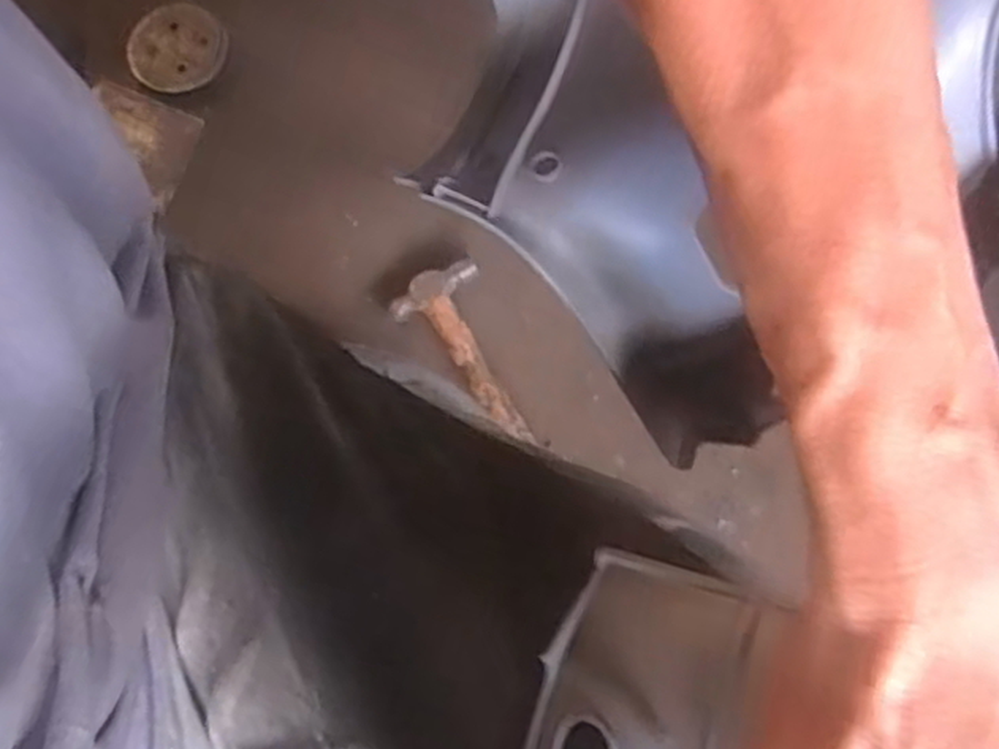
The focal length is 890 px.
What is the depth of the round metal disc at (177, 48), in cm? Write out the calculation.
Endpoints: (125, 46), (229, 46)
Real size: about 8.8 cm
Size in the image = 229 - 125 = 104 px
Depth = focal length * real size / size in the image = 890 * 8.8 / 104 = 75.3 cm
